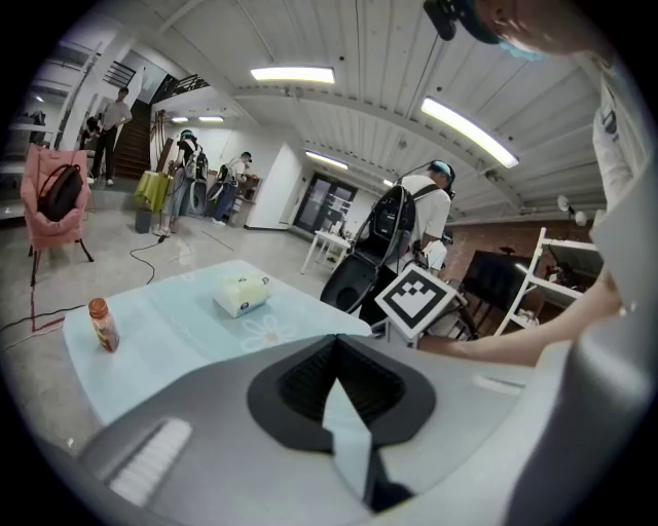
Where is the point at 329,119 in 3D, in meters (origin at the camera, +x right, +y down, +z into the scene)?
(-0.051, -2.890, 2.479)

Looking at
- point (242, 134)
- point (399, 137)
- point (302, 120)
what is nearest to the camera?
point (399, 137)

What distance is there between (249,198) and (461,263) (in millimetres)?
5263

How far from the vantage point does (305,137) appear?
351.4 cm

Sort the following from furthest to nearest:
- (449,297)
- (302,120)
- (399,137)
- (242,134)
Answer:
(242,134), (302,120), (399,137), (449,297)

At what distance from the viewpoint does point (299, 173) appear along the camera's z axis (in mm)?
4519

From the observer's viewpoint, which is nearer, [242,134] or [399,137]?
[399,137]

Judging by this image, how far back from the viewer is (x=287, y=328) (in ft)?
1.304

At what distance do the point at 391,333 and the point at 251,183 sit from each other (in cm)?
430.7

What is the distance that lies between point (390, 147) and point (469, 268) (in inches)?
110.37

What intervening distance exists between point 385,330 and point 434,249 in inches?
87.76

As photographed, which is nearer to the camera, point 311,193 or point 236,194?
point 236,194

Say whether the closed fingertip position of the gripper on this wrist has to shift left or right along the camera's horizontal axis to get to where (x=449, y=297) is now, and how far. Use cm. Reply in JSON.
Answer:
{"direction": "right", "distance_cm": 10.3}

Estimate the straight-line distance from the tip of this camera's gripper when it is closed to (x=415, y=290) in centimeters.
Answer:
9.4

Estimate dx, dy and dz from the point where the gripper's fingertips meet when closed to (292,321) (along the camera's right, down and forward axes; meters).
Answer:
(-0.125, 0.121, 0.325)

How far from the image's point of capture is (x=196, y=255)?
1605 millimetres

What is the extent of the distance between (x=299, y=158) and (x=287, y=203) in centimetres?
146.3

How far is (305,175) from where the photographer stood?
15.161ft

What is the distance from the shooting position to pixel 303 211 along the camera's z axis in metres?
4.781

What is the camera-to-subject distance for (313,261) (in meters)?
3.689

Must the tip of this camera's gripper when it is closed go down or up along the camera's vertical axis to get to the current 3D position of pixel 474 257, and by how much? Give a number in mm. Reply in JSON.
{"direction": "up", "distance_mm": 139}

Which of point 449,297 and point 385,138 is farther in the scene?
point 385,138

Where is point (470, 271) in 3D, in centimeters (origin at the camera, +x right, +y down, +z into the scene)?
(238.9, 16.5, 215.5)

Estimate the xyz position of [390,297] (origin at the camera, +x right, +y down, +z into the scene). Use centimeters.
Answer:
(6.6, 4.0, 16.6)

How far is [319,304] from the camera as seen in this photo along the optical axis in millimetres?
588

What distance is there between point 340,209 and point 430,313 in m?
4.793

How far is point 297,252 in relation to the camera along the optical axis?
12.530ft
